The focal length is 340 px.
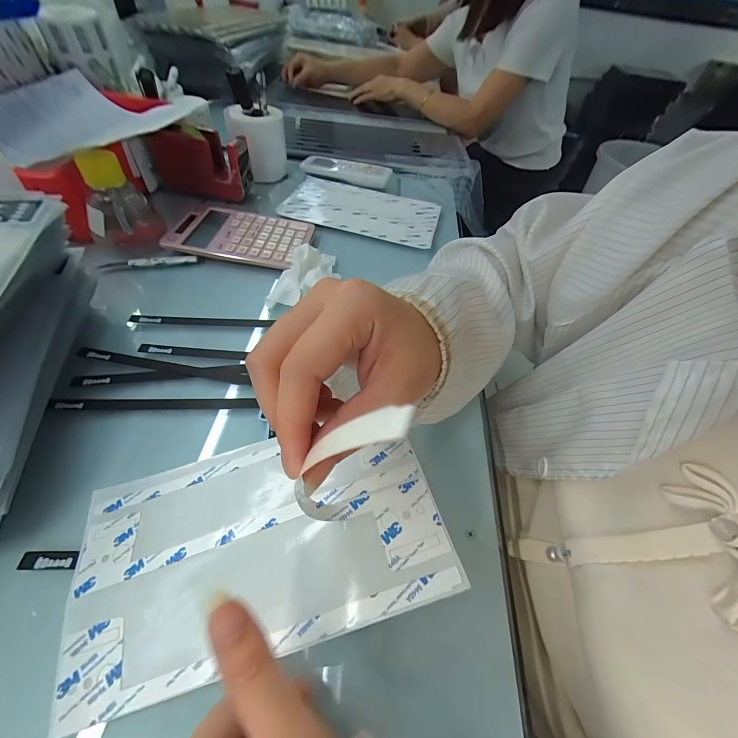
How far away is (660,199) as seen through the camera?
8.63 inches

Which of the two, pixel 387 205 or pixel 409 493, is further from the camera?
pixel 387 205

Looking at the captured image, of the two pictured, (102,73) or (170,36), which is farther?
(170,36)

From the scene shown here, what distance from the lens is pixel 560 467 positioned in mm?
257

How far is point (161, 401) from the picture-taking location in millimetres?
302

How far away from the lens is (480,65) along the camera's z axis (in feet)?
2.776

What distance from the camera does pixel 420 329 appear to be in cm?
16.9

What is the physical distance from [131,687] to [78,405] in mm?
216

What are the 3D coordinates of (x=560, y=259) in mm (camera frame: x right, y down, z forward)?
(156, -89, 275)

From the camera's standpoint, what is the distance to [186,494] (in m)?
0.241

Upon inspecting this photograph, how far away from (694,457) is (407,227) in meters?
0.434

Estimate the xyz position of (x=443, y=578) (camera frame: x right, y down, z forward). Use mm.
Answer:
(39, 110, 178)

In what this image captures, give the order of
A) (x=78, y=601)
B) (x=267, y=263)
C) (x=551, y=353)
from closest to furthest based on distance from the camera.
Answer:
(x=78, y=601) → (x=551, y=353) → (x=267, y=263)

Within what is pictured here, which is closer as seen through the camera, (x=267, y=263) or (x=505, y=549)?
(x=505, y=549)

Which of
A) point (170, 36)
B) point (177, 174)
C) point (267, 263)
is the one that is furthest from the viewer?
point (170, 36)

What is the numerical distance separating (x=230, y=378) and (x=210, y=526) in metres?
0.144

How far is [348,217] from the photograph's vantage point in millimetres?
513

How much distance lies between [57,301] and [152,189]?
1.032 ft

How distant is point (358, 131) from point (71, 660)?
3.024ft

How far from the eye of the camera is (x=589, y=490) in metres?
0.238

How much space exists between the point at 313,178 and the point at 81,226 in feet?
1.133

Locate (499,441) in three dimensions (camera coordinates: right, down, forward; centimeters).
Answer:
(13.4, 7.5, 34.8)

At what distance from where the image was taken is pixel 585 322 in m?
0.277
